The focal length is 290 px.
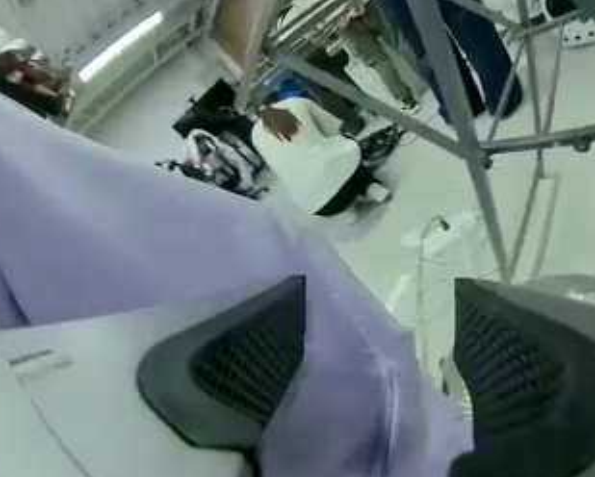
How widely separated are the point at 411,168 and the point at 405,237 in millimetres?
473

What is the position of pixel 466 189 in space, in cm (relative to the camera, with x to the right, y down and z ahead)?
(67.3, -16.6, 103.2)

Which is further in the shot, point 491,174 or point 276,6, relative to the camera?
point 491,174

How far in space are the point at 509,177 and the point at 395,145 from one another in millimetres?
997

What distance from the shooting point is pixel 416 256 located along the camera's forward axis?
1.090 metres

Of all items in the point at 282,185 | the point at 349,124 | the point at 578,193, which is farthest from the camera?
the point at 282,185

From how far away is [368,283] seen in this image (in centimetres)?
125.5

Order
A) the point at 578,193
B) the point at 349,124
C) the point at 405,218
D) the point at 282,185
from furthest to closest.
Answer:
the point at 282,185 → the point at 349,124 → the point at 405,218 → the point at 578,193

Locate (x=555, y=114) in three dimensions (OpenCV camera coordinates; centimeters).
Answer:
(100.1, -42.1, 77.6)

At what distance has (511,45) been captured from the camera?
1.228 meters

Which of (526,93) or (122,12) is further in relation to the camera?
(122,12)

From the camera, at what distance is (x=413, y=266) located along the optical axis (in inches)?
42.62

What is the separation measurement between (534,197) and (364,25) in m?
1.575

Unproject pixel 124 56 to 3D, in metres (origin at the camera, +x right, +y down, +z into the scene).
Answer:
(-2.585, -2.275, 3.424)

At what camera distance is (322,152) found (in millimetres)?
1320

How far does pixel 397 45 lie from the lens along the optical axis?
1.604 metres

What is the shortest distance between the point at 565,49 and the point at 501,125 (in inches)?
23.56

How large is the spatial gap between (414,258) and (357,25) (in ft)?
5.123

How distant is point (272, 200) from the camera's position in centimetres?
343.6

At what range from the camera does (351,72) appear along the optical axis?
2077mm

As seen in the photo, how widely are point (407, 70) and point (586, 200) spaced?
1.636m

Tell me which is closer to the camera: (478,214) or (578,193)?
(578,193)

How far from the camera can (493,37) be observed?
769mm
